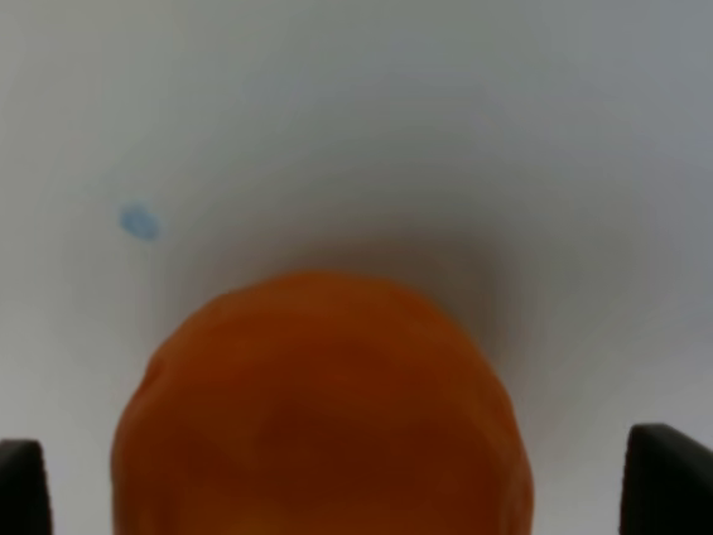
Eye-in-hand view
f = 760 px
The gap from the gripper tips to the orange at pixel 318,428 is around 1.5 cm.
